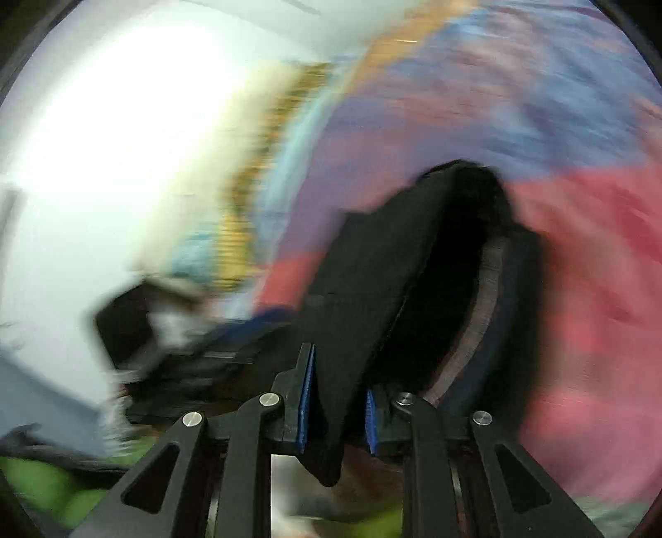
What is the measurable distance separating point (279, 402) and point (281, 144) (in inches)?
42.04

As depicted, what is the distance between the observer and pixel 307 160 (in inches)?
30.80

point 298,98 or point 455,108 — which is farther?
point 298,98

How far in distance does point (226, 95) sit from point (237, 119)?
0.738 ft

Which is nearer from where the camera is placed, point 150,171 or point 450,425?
point 450,425

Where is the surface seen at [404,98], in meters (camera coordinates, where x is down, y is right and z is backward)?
(-0.396, 0.149, -0.424)

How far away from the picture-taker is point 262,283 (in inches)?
27.20

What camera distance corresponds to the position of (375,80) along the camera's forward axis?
608 millimetres

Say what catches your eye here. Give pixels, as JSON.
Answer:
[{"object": "pants", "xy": [372, 282]}]

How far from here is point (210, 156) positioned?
3.536ft

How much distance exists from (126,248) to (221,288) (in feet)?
2.107

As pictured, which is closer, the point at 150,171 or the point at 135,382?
the point at 135,382

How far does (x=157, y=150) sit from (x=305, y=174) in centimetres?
99.8

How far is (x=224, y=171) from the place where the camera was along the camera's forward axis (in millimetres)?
1112

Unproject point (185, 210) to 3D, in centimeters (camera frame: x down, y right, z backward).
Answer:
(-35.6, -71.6, -103.4)

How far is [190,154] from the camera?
103.5 cm

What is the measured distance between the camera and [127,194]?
941 millimetres

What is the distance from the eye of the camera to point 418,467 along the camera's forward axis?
48 mm
